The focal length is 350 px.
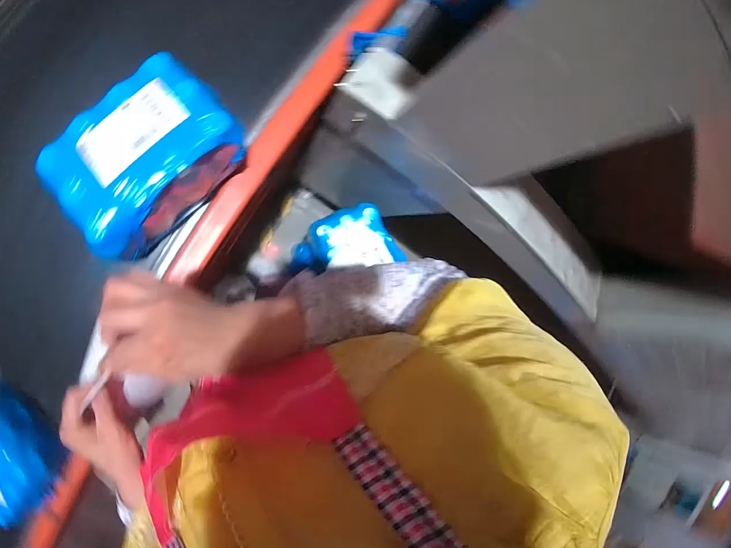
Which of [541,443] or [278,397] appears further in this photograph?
[278,397]

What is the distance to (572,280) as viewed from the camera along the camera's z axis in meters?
0.787

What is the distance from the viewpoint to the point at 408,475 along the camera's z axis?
0.176 metres

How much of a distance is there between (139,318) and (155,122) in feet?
0.819

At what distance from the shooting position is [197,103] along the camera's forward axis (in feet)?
1.147

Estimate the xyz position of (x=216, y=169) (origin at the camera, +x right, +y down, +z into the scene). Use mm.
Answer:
(-185, -133, 403)

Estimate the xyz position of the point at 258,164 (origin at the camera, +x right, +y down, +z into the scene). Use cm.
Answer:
(-16.2, -17.0, 51.0)

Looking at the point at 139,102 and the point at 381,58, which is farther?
the point at 381,58

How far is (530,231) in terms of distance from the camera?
2.326 feet

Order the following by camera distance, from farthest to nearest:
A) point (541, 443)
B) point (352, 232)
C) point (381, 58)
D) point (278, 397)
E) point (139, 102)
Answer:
1. point (352, 232)
2. point (381, 58)
3. point (139, 102)
4. point (278, 397)
5. point (541, 443)

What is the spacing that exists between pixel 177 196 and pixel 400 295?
290mm

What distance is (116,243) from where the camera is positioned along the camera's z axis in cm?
34.3

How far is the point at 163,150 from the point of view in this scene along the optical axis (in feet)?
1.083

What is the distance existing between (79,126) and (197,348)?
1.084 ft

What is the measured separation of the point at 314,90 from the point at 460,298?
1.434 ft

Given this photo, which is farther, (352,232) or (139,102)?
(352,232)

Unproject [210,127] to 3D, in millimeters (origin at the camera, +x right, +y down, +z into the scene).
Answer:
(-177, -172, 357)

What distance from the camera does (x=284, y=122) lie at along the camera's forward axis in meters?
0.515

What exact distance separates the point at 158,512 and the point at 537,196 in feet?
2.640

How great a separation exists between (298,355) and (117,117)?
0.347 metres

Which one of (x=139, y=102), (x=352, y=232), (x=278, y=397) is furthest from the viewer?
(x=352, y=232)

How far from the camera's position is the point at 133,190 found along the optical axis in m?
0.323

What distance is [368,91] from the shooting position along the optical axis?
55.0cm
